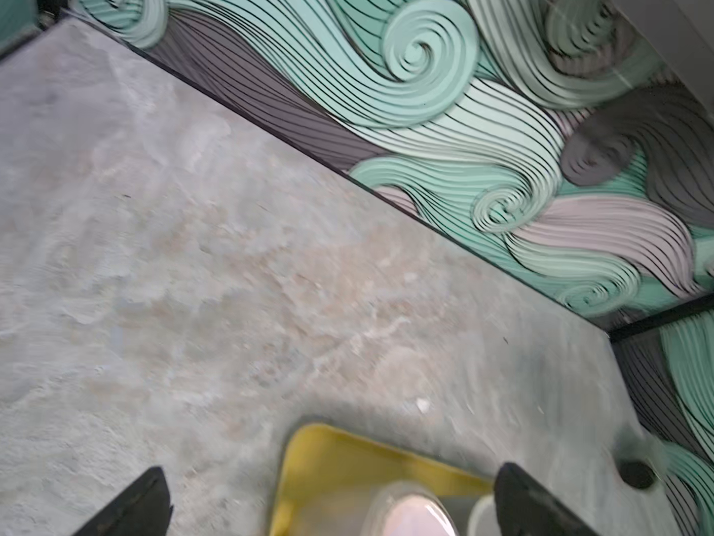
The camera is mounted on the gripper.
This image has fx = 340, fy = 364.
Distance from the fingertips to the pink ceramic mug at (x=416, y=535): 6.8 inches.
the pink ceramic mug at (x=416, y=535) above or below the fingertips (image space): Below.
